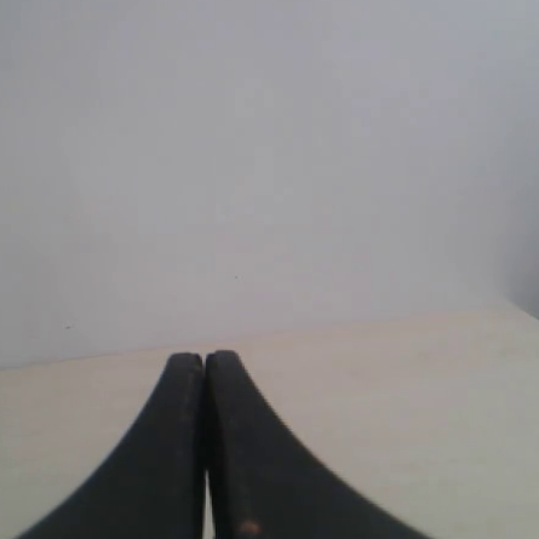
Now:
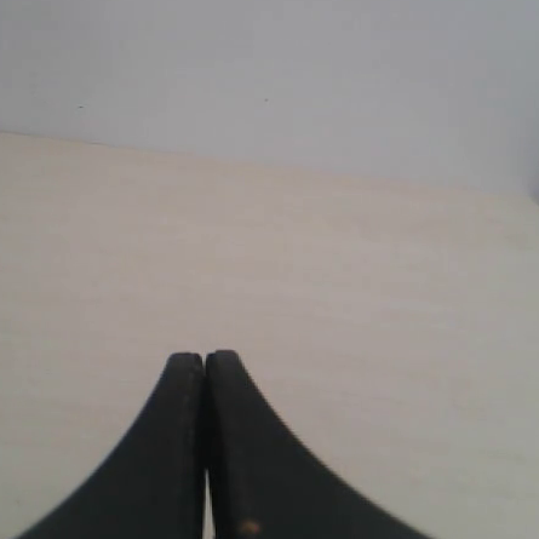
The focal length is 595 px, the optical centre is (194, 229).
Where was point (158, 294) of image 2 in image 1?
hidden
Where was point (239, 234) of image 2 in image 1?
hidden
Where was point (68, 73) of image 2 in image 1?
[50, 300]
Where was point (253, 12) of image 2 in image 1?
[203, 208]
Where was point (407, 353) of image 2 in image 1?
[433, 508]
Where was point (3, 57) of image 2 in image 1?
out of view
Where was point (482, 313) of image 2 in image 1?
[497, 442]
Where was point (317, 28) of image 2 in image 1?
[263, 207]
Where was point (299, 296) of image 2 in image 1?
hidden
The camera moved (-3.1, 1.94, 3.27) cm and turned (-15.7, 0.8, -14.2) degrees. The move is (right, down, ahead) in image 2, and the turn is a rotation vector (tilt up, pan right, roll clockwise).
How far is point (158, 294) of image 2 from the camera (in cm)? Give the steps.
Match in image 1: hidden, so can't triangulate
Estimated depth ≈ 45.4 cm
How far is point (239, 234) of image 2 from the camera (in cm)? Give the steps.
Match in image 1: hidden, so can't triangulate
Estimated depth ≈ 54.9 cm
